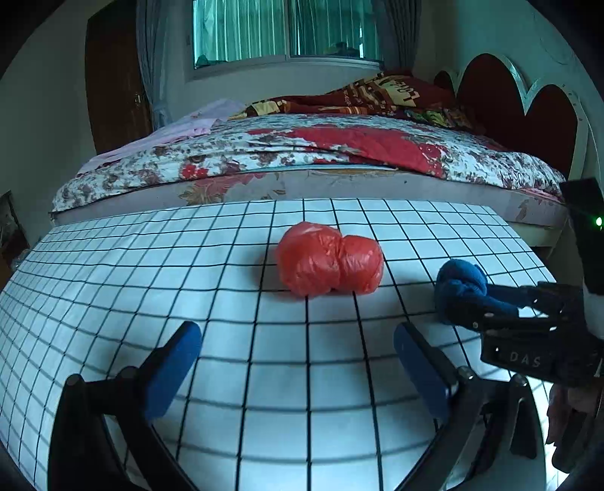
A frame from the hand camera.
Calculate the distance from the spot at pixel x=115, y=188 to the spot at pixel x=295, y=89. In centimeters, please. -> 151.6 centimeters
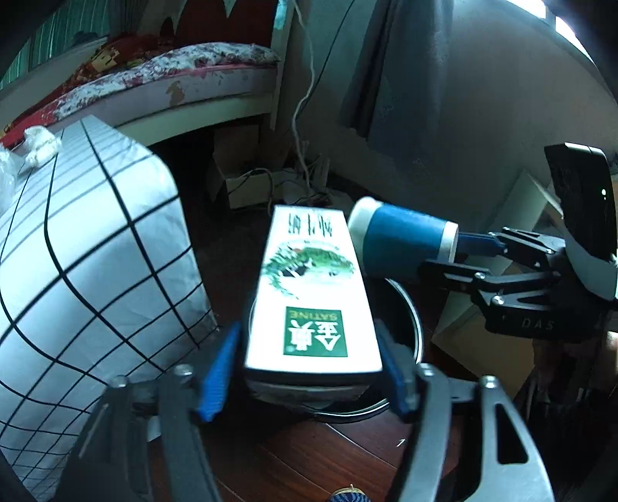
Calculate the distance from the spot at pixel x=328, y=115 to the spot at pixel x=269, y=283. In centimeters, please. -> 84.8 centimeters
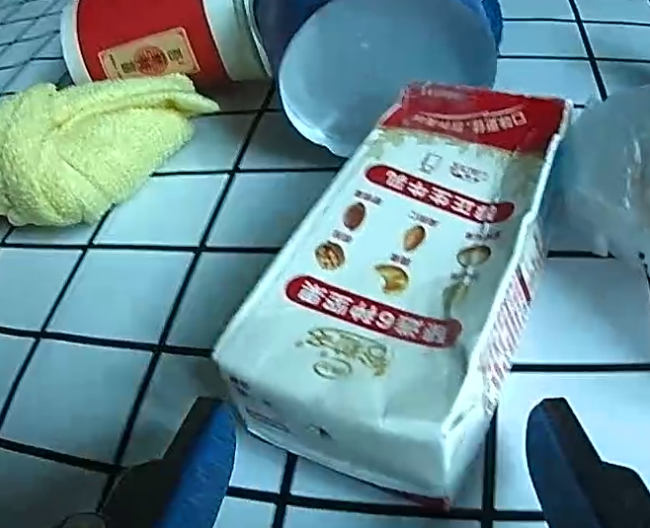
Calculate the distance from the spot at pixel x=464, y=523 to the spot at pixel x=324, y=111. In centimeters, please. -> 12.5 centimeters
